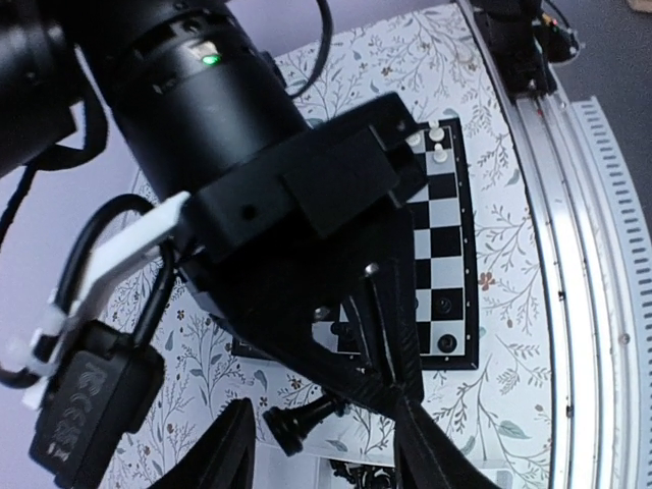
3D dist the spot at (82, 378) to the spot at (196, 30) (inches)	4.0
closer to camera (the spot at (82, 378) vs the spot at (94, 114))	spot at (82, 378)
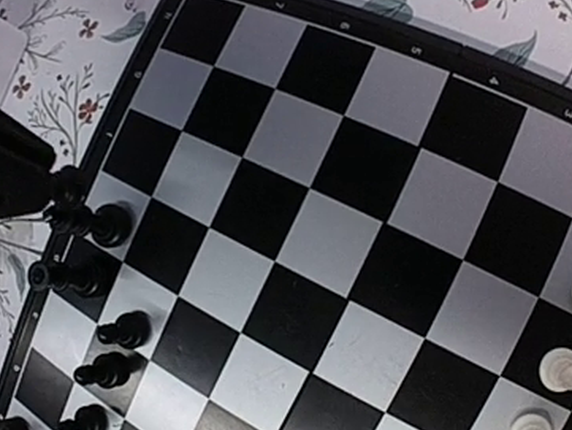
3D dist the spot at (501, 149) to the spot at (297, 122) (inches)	3.2
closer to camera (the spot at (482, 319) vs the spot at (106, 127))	spot at (482, 319)
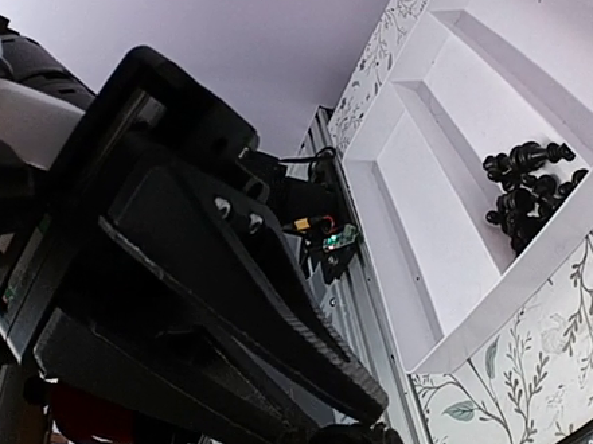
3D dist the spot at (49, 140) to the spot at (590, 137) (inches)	10.5
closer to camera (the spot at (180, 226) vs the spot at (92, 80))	spot at (180, 226)
